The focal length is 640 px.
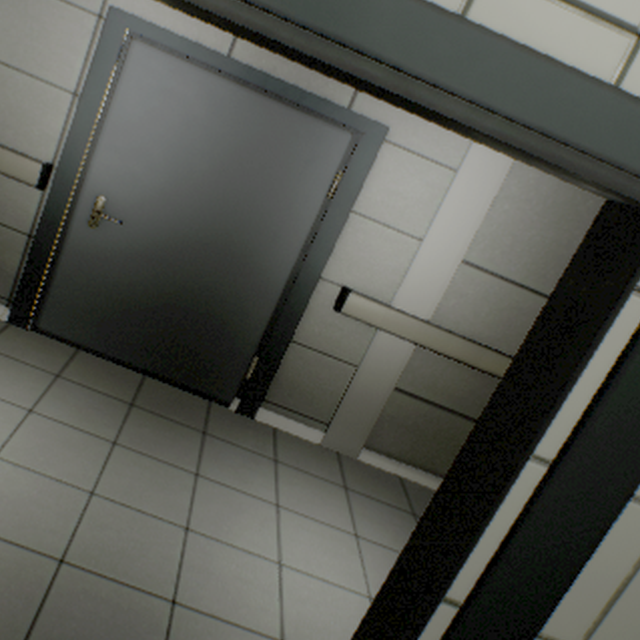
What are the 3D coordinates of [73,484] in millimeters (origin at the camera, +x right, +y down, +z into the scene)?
(-1223, 808, 3040)

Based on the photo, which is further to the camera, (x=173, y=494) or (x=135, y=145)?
(x=135, y=145)

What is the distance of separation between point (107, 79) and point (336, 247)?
1.81 metres

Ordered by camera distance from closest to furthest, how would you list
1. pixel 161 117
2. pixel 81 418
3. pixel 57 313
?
pixel 81 418, pixel 161 117, pixel 57 313

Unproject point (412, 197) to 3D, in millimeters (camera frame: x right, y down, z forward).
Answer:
(567, -797, 4256)

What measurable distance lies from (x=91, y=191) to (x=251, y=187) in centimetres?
105

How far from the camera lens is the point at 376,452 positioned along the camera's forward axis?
189 inches

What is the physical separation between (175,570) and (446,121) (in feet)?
8.04

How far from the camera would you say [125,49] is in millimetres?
3796

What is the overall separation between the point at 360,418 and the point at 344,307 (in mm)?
845

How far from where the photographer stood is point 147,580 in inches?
107

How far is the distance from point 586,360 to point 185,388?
3671 millimetres

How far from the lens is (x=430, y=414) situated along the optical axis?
475 cm

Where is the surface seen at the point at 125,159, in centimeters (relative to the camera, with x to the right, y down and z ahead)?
(-127, -104, 399)

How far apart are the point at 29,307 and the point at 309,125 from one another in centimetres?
226

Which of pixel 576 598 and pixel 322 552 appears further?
pixel 322 552

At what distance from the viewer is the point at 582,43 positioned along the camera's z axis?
1.00 meters

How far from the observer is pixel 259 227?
420 cm

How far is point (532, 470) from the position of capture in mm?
1212

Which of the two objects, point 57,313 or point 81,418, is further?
point 57,313

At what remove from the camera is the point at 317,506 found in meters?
3.93

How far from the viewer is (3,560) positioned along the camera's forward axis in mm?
2431

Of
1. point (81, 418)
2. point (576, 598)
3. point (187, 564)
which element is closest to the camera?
point (576, 598)
